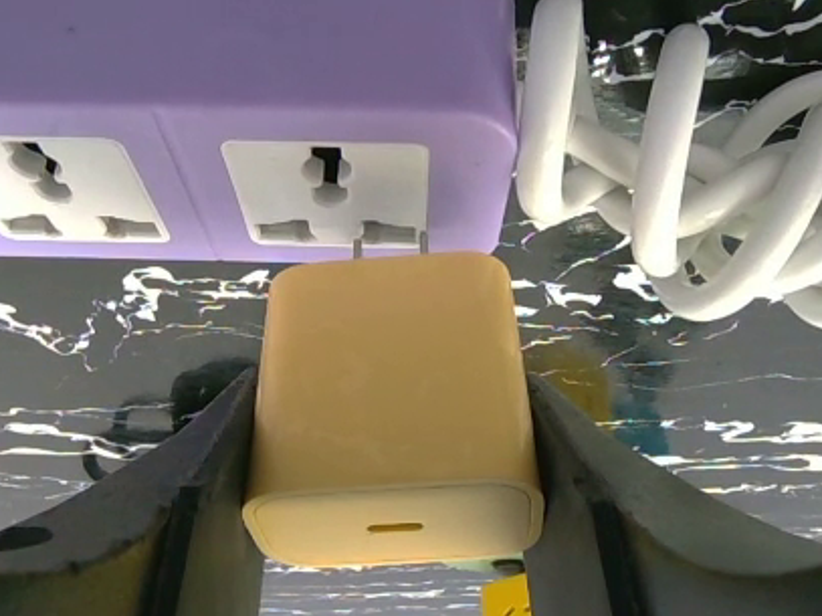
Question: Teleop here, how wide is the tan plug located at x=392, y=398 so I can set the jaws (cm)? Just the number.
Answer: 4.1

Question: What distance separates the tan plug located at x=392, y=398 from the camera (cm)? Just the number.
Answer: 11.7

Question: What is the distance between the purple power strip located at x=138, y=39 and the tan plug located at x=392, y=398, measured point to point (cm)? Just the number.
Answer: 7.1

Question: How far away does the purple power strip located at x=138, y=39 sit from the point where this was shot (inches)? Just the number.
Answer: 5.0

